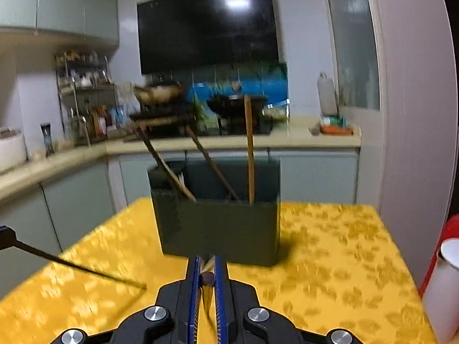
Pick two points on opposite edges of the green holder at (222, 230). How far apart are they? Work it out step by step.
Physical size ≈ 16.1 cm
Opposite edges: (214, 159), (214, 256)
Size in pixels = 256 - 159 = 97 px
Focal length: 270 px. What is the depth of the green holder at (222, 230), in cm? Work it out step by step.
Depth = focal length * physical size / size in pixels = 270 * 16.1 / 97 = 44.8 cm
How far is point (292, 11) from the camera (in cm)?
124.2
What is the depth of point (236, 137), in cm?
111.2
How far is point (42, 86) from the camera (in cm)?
121.2
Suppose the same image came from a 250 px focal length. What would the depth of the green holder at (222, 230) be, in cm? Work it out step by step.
Depth = focal length * physical size / size in pixels = 250 * 16.1 / 97 = 41.5 cm
